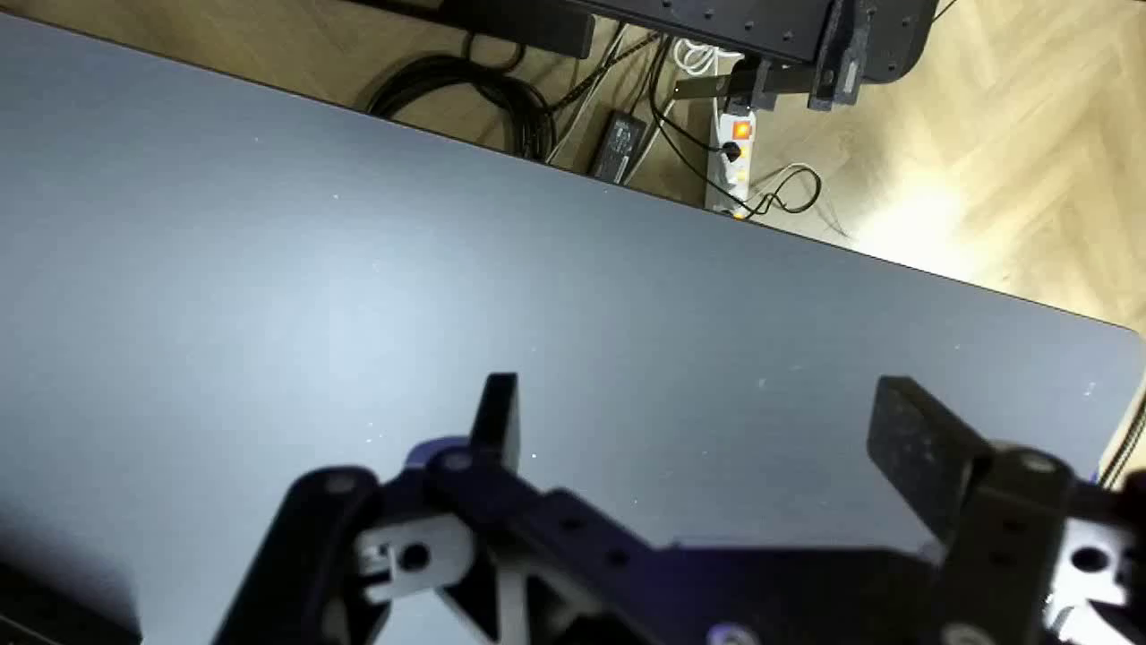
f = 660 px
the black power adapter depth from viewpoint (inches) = 52
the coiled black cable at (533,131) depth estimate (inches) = 50
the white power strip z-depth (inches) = 56
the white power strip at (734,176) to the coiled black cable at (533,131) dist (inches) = 18
